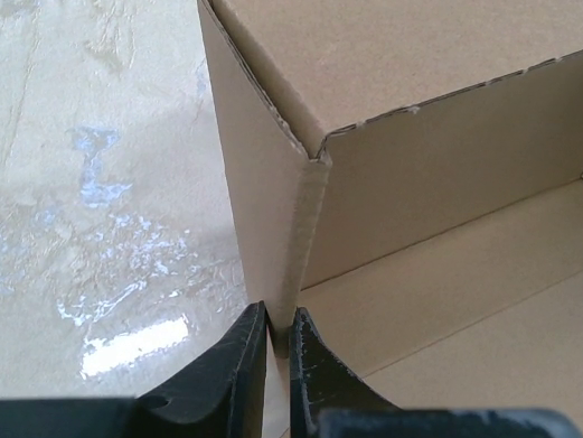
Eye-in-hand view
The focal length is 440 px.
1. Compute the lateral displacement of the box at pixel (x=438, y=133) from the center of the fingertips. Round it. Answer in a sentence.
The off-center distance of the box at pixel (x=438, y=133) from the gripper centerline is 7 centimetres right.
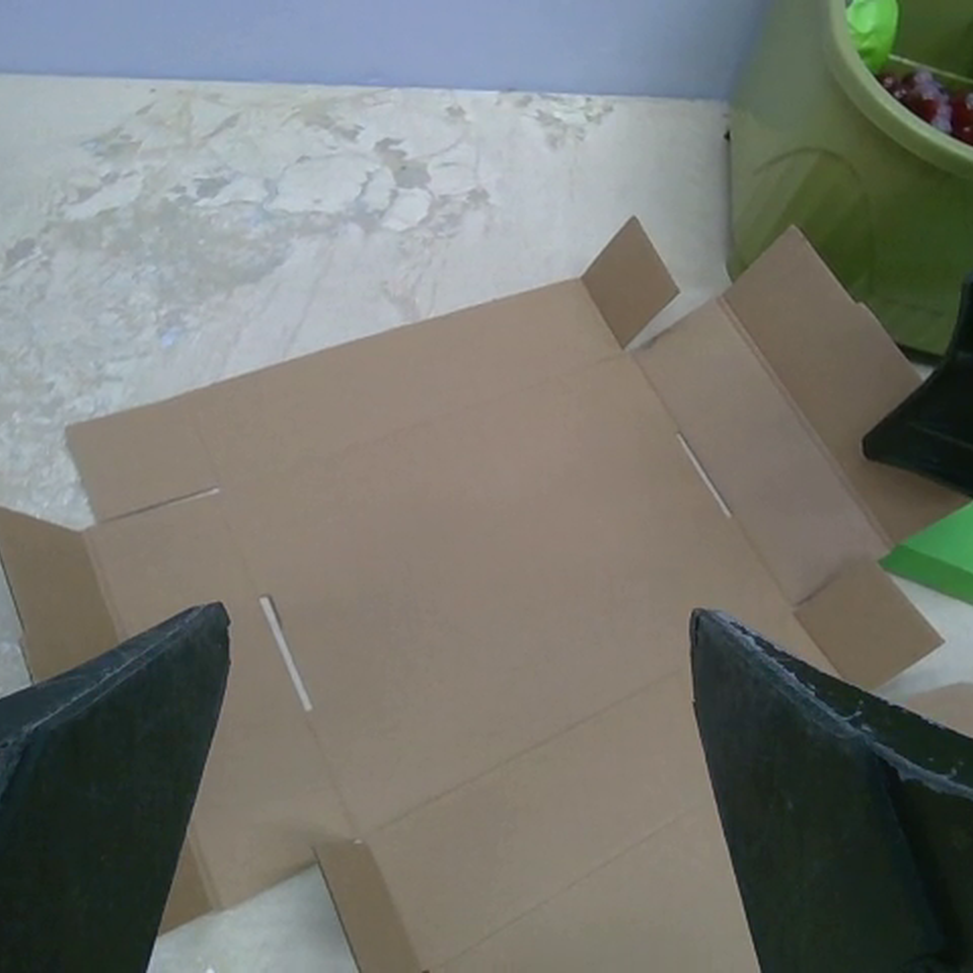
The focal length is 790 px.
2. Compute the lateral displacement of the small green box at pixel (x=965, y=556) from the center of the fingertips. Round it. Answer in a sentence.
The off-center distance of the small green box at pixel (x=965, y=556) from the gripper centerline is 28 centimetres right.
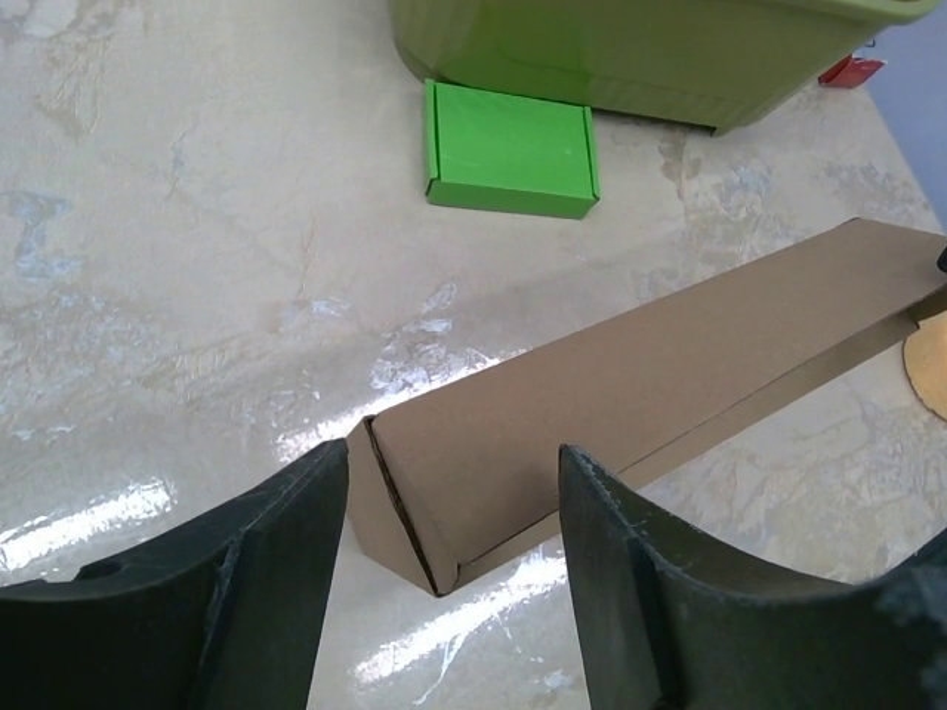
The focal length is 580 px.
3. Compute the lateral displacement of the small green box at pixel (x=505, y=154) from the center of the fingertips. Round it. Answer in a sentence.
The off-center distance of the small green box at pixel (x=505, y=154) from the gripper centerline is 3 centimetres right.
